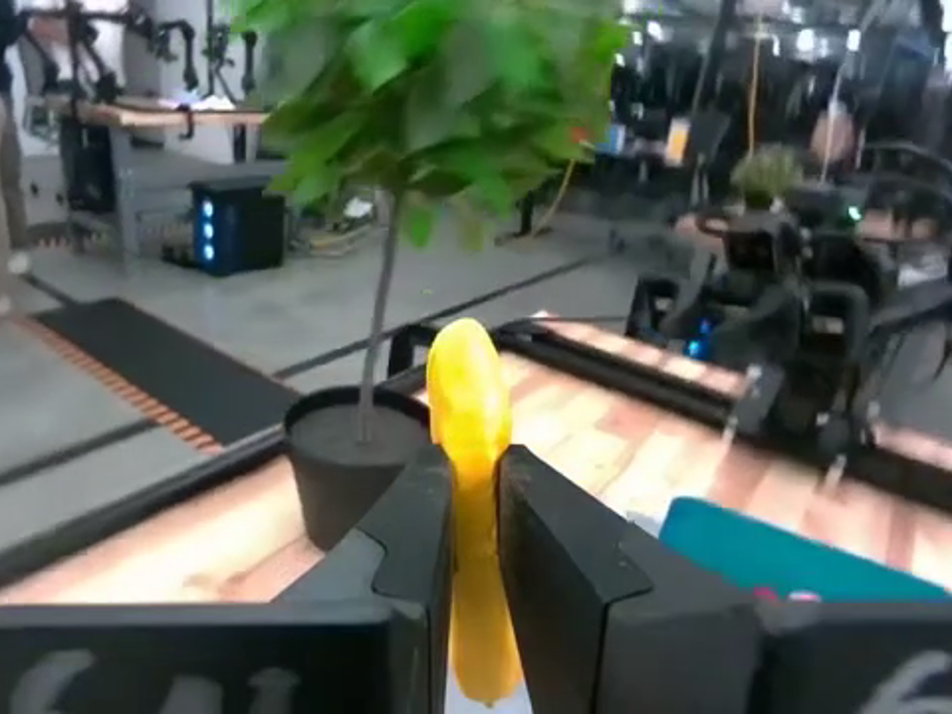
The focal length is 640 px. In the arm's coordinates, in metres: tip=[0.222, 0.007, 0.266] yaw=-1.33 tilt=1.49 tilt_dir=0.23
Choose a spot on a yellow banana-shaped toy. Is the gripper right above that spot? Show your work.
Yellow banana-shaped toy: at (469, 478)
Where the gripper would land: (470, 475)
Gap right in the picture ≈ -0.002 m
Gap up in the picture ≈ -0.008 m
Picture right, in the arm's axes = (cos(yaw), sin(yaw)) = (cos(-1.33), sin(-1.33)) = (0.238, -0.971)
Picture up, in the arm's axes = (-sin(yaw), cos(yaw)) = (0.971, 0.238)
Move = gap right * picture right + gap up * picture up = -0.002 * (0.238, -0.971) + (-0.008) * (0.971, 0.238) = (-0.008, 0.000) m
New position = tip + move = (0.222, 0.007) + (-0.008, 0.000) = (0.214, 0.007) m
Length of the move = sqrt((-0.008)^2 + 0.000^2) = 0.008 m
Lined up (within 0.02 m)? 0.008 < 0.02, so yes
